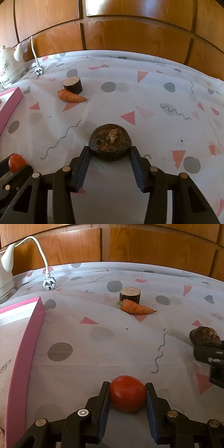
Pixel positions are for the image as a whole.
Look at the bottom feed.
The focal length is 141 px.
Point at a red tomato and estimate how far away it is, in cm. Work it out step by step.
Location: (128, 393)
Edge pixels: (109, 394), (146, 394)
Size in pixels = 146 - 109 = 37 px
Real size ~ 2.8 cm
Depth = focal length * real size / size in pixels = 141 * 2.8 / 37 = 10.7 cm
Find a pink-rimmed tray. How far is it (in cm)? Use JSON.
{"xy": [22, 364], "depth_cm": 10.8}
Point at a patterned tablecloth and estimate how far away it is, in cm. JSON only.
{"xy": [105, 336], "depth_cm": 17.4}
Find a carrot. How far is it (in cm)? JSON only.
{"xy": [135, 307], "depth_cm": 21.5}
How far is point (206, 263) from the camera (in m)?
0.374
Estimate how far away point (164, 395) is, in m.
0.124
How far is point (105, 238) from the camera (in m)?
0.315
